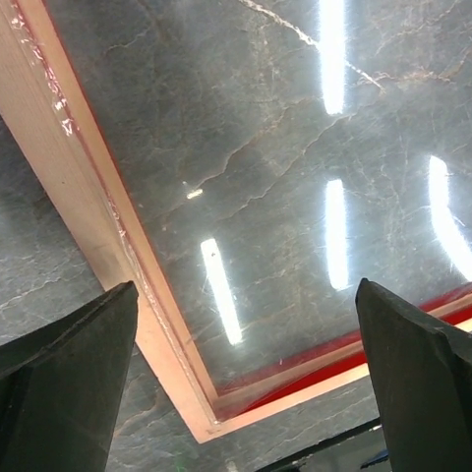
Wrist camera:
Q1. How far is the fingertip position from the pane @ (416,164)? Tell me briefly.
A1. Measured from the fingertips, the pane is 10.4 centimeters away.

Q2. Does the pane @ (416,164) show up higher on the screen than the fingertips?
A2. Yes.

